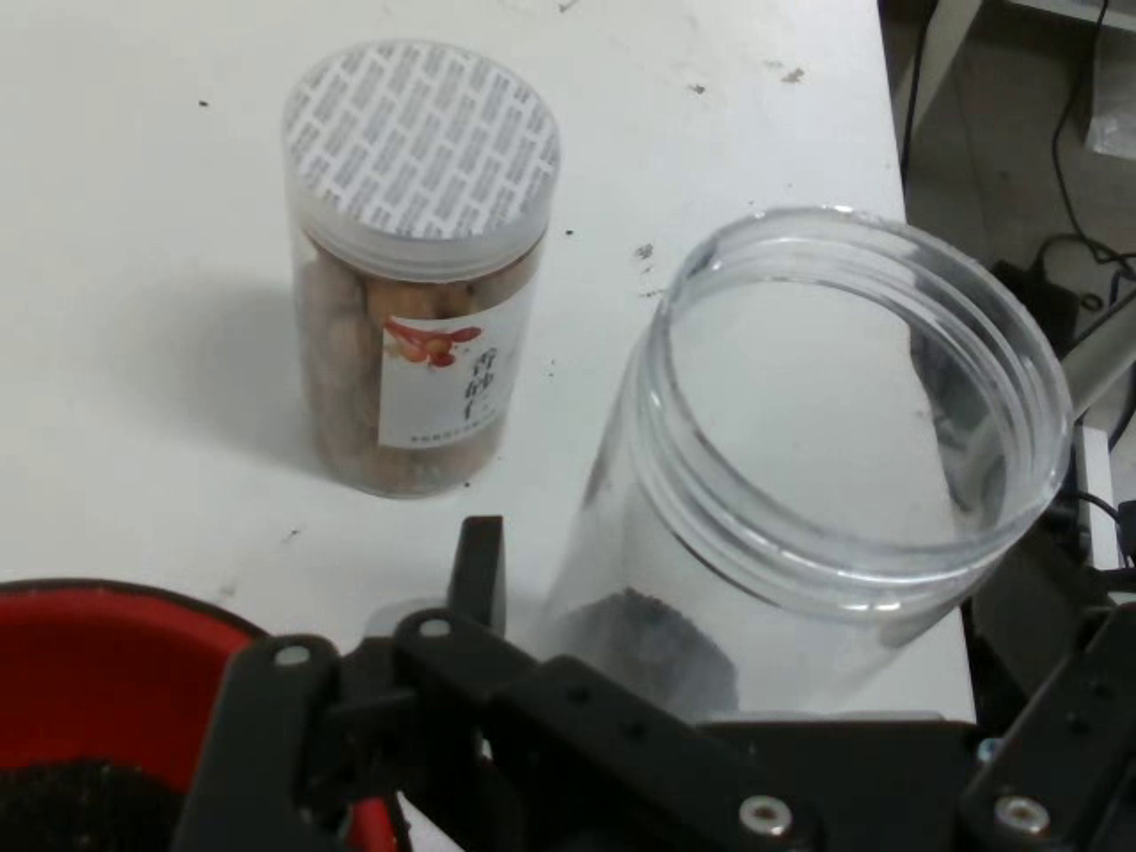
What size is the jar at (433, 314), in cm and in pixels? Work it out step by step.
Actual size ≈ 13.0 cm
Opposite edges: (413, 41), (447, 487)
Size in the image = √((447 - 413)² + (487 - 41)²) = 447 px
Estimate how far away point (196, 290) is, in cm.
36.0
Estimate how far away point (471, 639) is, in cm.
13.6
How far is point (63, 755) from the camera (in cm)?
26.0
